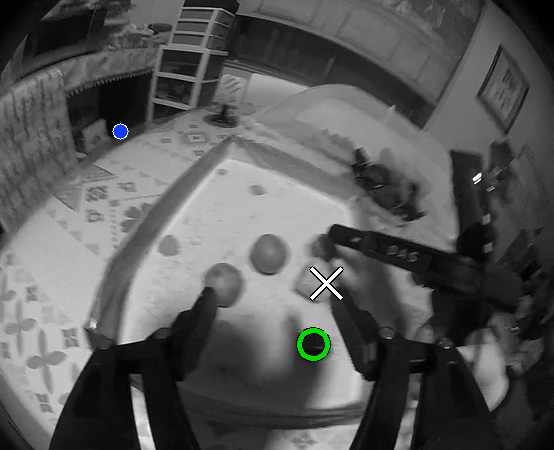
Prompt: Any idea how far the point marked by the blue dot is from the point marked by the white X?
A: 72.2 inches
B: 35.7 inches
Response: A

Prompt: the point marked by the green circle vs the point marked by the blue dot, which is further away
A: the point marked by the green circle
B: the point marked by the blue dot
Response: B

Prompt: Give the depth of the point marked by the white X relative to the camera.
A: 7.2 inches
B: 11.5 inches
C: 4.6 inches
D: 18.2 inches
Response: A

